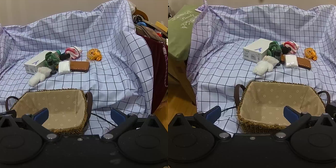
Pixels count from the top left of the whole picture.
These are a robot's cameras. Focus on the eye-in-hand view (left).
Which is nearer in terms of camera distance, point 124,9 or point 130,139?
point 130,139

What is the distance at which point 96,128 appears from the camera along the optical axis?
301mm

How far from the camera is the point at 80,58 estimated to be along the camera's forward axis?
0.543 meters

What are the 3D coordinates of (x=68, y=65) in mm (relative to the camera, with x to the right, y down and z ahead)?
(-65, -80, 399)

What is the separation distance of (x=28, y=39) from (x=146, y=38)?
2.264 ft

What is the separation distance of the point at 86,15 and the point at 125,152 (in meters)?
0.689

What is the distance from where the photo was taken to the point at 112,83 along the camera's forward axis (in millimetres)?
375

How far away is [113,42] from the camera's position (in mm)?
544

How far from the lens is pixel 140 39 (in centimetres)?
29.7

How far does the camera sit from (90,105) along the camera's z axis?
23.9 cm

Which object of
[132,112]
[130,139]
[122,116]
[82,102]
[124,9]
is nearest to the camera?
[130,139]

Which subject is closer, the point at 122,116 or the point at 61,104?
the point at 122,116

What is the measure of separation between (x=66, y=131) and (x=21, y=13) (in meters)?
0.820

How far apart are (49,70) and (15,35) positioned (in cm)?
47.3

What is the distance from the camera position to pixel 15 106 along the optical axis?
260 mm

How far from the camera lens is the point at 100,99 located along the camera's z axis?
1.145 ft

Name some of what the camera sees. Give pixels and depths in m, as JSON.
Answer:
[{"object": "white packet", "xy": [64, 67], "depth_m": 0.395}, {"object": "brown wallet", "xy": [80, 66], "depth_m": 0.433}, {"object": "orange tasselled pouch", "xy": [94, 54], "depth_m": 0.498}, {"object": "dark red cloth", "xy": [162, 67], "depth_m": 0.286}, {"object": "white box", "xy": [38, 63], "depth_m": 0.409}, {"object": "dark bottle", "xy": [51, 66], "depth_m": 0.399}]

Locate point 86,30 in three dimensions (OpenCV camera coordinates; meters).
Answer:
(0.018, -0.360, 0.580)
